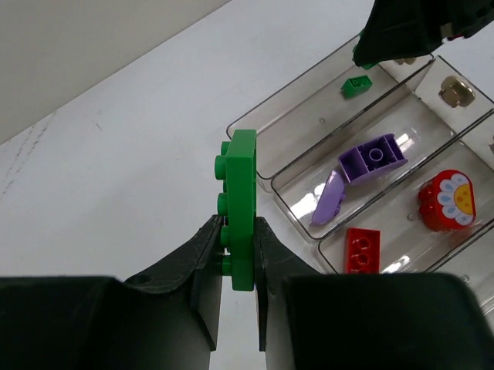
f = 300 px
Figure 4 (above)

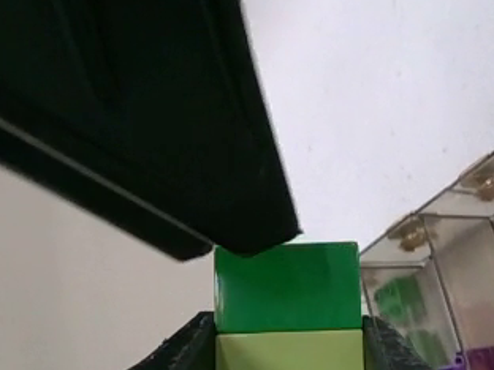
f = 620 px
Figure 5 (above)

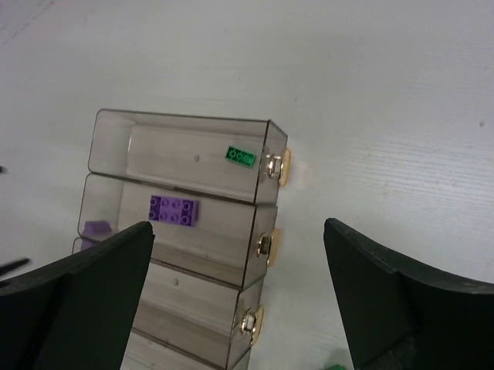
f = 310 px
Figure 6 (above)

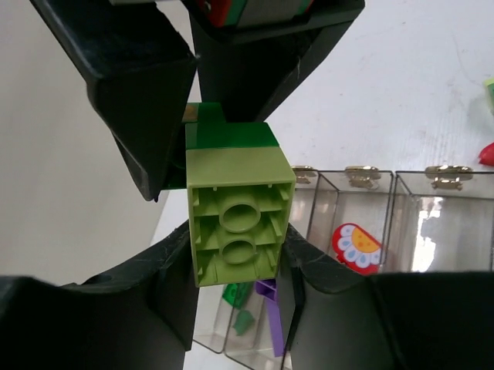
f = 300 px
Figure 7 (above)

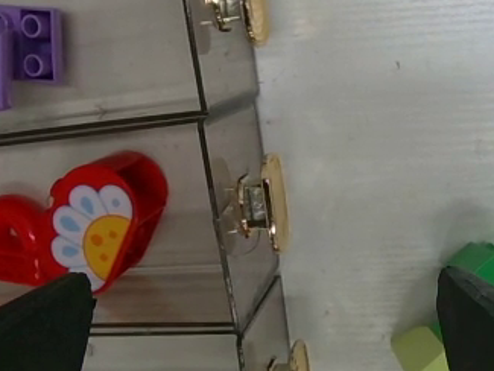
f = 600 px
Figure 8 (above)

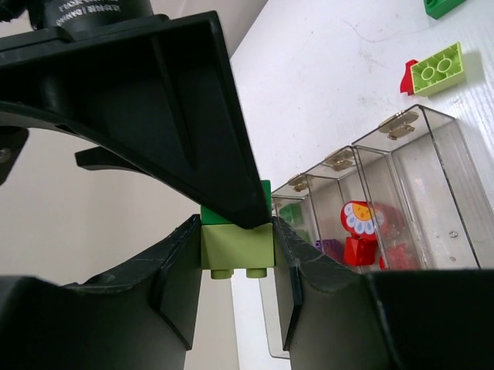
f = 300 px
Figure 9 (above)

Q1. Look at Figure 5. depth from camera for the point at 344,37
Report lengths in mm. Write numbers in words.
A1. Five hundred eighty-four millimetres.

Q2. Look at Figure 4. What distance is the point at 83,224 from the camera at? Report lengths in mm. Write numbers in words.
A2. Three hundred ninety-three millimetres.

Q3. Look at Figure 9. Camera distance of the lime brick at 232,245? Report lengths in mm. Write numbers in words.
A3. One hundred twenty-nine millimetres.

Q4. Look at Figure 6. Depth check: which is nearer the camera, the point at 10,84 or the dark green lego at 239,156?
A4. The dark green lego at 239,156.

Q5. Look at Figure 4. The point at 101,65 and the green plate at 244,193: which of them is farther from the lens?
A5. The point at 101,65.

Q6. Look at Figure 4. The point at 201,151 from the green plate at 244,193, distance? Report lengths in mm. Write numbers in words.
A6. Two hundred ninety-six millimetres.

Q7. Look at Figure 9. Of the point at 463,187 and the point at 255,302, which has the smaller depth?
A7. The point at 463,187.

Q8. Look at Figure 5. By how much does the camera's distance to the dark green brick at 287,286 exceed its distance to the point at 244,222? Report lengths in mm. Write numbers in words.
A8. Twenty-eight millimetres.

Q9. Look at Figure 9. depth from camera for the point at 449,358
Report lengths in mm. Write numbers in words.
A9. Twenty-nine millimetres.

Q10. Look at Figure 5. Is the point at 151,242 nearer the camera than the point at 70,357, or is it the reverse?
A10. The point at 151,242.

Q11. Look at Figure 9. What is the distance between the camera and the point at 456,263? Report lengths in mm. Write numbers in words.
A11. Two hundred ninety-two millimetres.

